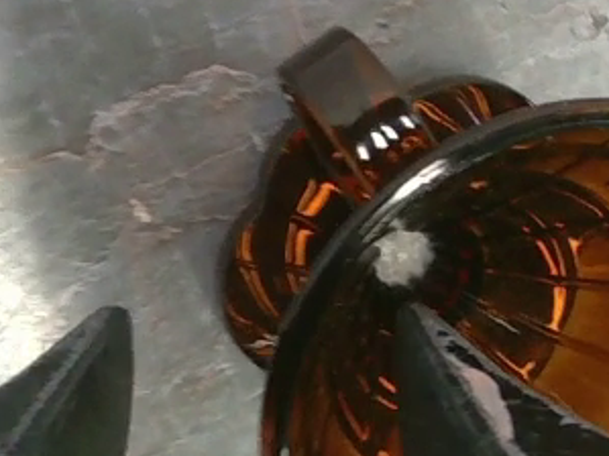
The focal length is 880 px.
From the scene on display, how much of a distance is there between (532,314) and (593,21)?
0.076m

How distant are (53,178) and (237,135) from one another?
0.143 ft

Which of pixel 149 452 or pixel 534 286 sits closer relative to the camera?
pixel 534 286

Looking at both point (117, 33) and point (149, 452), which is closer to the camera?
point (117, 33)

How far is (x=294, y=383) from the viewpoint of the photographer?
0.136 meters

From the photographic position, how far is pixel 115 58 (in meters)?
0.196

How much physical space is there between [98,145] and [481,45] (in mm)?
95

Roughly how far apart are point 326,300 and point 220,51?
0.090 m

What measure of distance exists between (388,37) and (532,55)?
38mm

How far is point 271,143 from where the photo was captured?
211 millimetres

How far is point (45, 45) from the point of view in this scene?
7.57 inches

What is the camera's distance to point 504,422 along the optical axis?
0.307 feet

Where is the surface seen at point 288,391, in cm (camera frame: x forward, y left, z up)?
(13.6, 0.3, -2.5)

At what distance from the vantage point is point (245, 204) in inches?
8.41

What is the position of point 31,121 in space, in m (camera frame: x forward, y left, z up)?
(0.196, 0.062, 0.024)

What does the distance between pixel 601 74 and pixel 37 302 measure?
0.152 meters

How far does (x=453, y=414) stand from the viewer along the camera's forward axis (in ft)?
0.324

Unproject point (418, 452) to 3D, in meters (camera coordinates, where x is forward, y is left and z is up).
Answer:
(0.121, -0.015, -0.031)

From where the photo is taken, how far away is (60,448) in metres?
0.094

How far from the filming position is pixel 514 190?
0.616 ft
